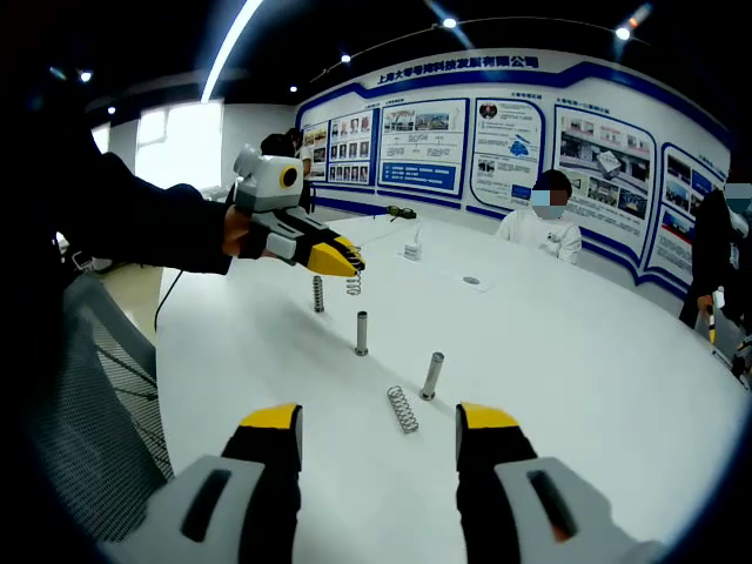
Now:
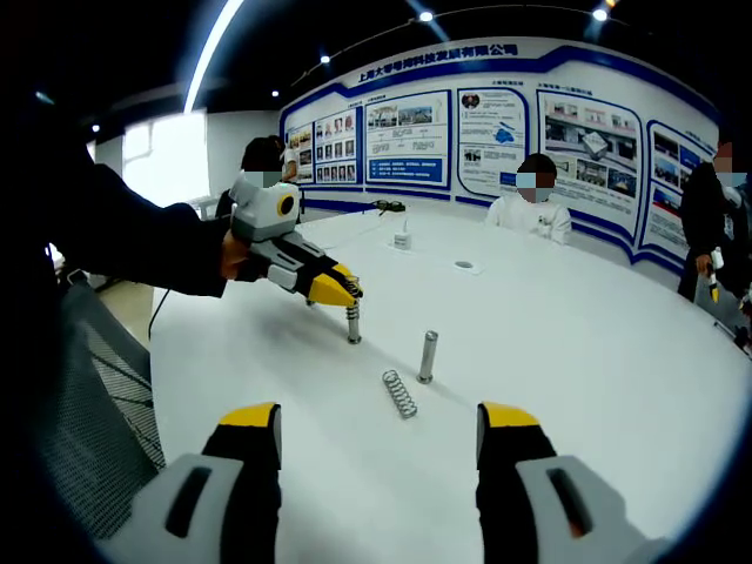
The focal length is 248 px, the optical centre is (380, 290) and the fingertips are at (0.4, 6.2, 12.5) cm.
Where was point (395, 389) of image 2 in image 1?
[399, 404]
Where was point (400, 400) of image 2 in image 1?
[402, 415]
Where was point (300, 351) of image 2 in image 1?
[306, 358]
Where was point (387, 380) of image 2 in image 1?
[391, 395]
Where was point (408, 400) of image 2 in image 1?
[410, 415]
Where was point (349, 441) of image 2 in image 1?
[353, 452]
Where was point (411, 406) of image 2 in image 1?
[413, 422]
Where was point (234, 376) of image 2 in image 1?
[240, 379]
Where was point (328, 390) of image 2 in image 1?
[334, 401]
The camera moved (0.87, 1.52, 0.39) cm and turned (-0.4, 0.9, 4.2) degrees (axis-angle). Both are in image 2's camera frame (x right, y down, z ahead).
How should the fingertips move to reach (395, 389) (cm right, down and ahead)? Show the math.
Match in image 1: (399, 404)
Lens distortion: too large to triangulate
Depth ≈ 21.5 cm
Right of the camera ≈ 1.4 cm
Down from the camera ≈ 9.1 cm
Offset = (right, down, depth) − fingertips = (1.4, 9.1, 21.5) − (0.4, 6.2, 12.5) = (1.0, 2.9, 9.0) cm
Is that point where the fingertips would close? no
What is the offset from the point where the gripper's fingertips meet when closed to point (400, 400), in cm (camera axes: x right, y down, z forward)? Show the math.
Match in image 1: (402, 415)
Lens distortion: too large to triangulate
Depth ≈ 20.5 cm
Right of the camera ≈ 1.8 cm
Down from the camera ≈ 9.8 cm
Offset = (right, down, depth) − fingertips = (1.8, 9.8, 20.5) − (0.4, 6.2, 12.5) = (1.4, 3.6, 8.0) cm
Is that point where the fingertips would close? no
